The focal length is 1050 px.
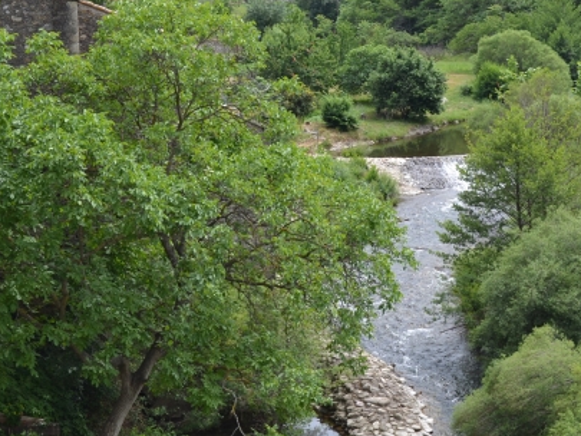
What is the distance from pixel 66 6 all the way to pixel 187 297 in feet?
36.4

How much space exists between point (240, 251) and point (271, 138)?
2.04m

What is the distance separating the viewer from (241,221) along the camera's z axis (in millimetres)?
13804

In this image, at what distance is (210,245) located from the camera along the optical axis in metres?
13.5

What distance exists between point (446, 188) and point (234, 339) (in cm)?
3007

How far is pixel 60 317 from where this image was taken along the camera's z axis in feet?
45.8

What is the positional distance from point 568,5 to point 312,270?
5713cm

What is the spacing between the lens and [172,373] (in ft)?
43.3

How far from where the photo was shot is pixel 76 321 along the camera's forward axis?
1420cm

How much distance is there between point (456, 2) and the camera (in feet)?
244

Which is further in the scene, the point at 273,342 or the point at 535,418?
the point at 535,418

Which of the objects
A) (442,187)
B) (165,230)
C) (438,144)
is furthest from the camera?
(438,144)

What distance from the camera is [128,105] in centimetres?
1474

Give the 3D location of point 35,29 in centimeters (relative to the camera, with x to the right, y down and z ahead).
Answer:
(-529, -392, 2211)

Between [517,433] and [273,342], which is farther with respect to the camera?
[517,433]

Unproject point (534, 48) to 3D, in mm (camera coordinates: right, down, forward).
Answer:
(13647, -9527, 57735)

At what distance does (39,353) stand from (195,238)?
466 centimetres

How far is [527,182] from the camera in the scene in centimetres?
2733

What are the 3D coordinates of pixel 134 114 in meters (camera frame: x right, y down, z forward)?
(-2.16, -1.44, 14.69)

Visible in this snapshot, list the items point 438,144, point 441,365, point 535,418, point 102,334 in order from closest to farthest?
1. point 102,334
2. point 535,418
3. point 441,365
4. point 438,144

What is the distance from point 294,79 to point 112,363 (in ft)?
18.3

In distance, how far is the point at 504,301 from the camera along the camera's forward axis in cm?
2433

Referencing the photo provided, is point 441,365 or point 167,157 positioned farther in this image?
point 441,365
